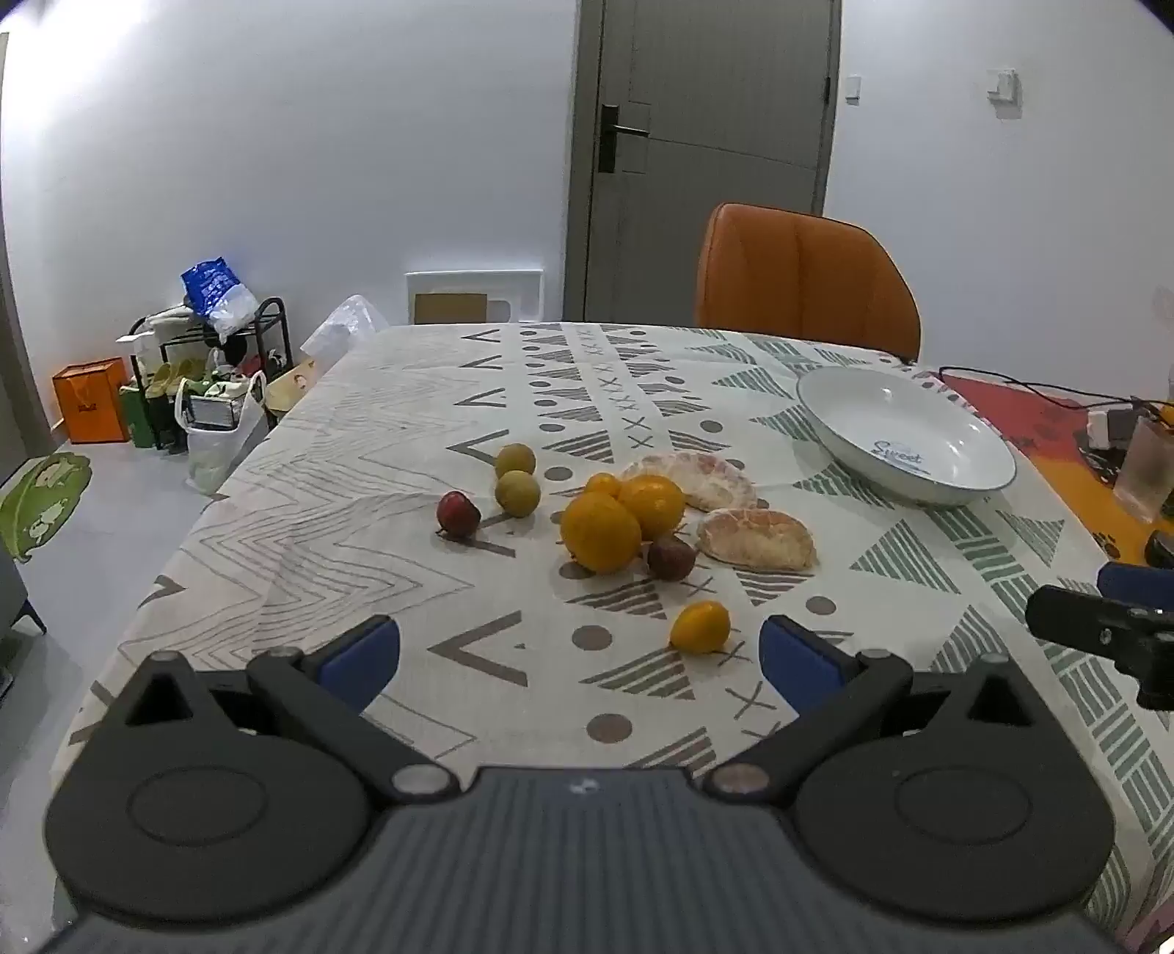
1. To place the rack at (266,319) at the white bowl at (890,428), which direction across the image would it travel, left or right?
right
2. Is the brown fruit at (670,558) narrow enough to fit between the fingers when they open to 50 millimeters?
Yes.
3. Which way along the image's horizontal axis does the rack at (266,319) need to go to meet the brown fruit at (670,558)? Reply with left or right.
right
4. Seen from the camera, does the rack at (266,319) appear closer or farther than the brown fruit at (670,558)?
farther
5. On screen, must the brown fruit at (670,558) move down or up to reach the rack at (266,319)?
up
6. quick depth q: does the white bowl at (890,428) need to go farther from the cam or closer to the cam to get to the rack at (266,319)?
farther
